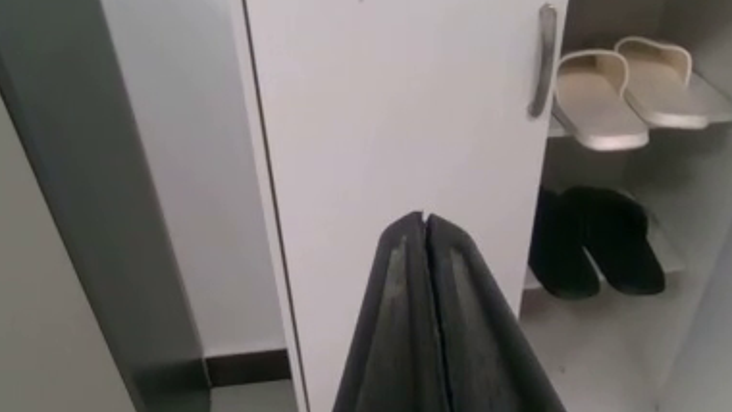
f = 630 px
**Question:** Depth-wise, which is further back, pixel 83,176 or pixel 255,118?
**Answer:** pixel 83,176

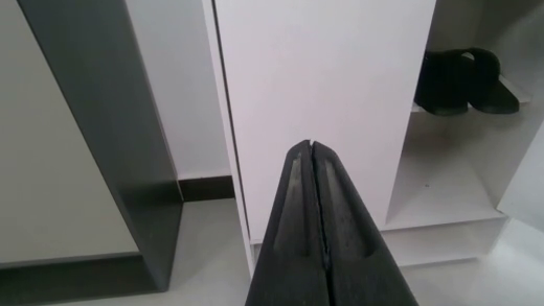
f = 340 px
**Question:** Depth-wise, which is further back, pixel 74,85 or pixel 41,206?
**Answer:** pixel 41,206

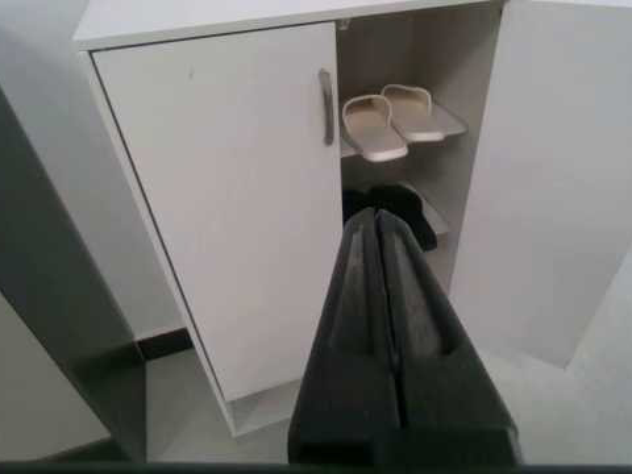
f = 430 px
**Question:** Depth-wise, which is further back, pixel 194,210 or pixel 165,79?
**Answer:** pixel 194,210

